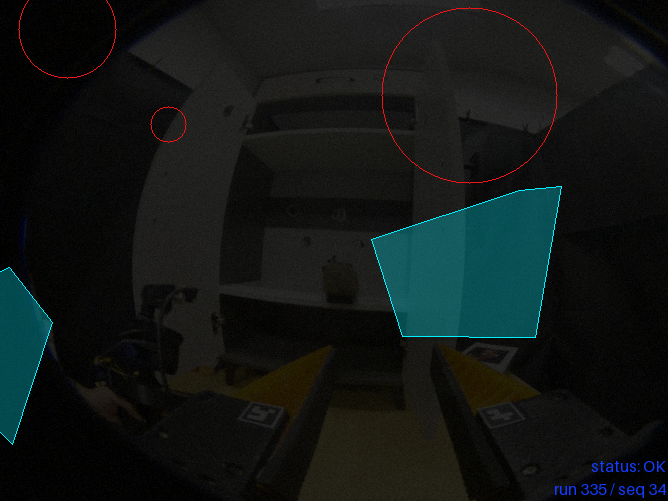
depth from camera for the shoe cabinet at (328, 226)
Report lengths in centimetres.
78.9 centimeters
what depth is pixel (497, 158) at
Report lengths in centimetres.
92.3 centimeters
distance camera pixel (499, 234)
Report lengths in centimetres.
91.3 centimeters
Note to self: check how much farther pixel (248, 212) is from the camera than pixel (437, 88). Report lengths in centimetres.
42.4 centimeters
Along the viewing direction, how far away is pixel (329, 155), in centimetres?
67.9 centimeters
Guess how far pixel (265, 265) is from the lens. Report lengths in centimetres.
82.1 centimeters
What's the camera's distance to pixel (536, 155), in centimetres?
83.7 centimeters
